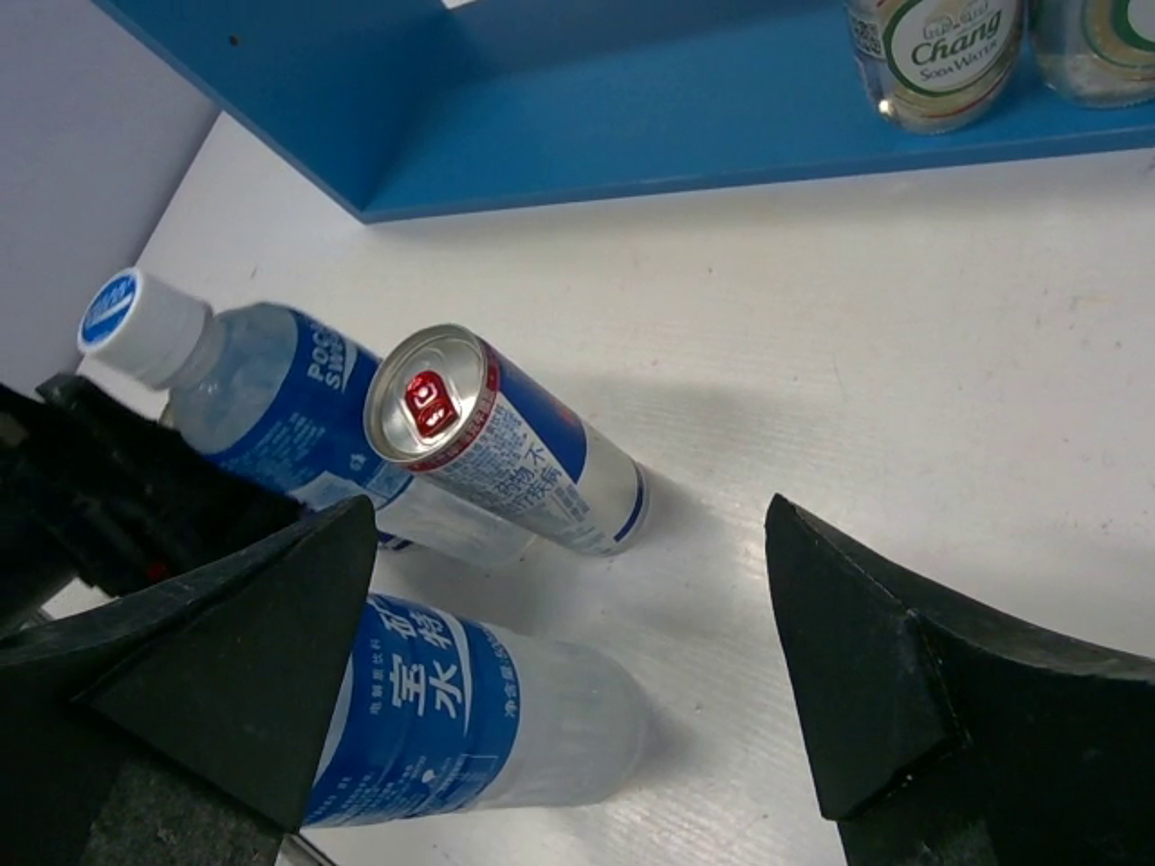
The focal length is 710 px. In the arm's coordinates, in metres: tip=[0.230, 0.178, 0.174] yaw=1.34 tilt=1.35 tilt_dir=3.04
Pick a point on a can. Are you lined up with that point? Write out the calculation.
Can: at (455, 414)
Spot straight below the gripper: (793, 636)
Gap right in the image ≈ -0.064 m
Gap up in the image ≈ 0.056 m
Image right, in the arm's axes = (cos(yaw), sin(yaw)) = (cos(1.34), sin(1.34)) = (0.229, 0.973)
Image up, in the arm's axes = (-sin(yaw), cos(yaw)) = (-0.973, 0.229)
Move = gap right · image right + gap up · image up = -0.064 · (0.229, 0.973) + 0.056 · (-0.973, 0.229) = (-0.069, -0.049) m
New position = tip + move = (0.230, 0.178) + (-0.069, -0.049) = (0.161, 0.129) m
Length of the move = √((-0.069)² + (-0.049)²) = 0.085 m
Lined up (within 0.02 m)? 0.085 ≥ 0.02, so no
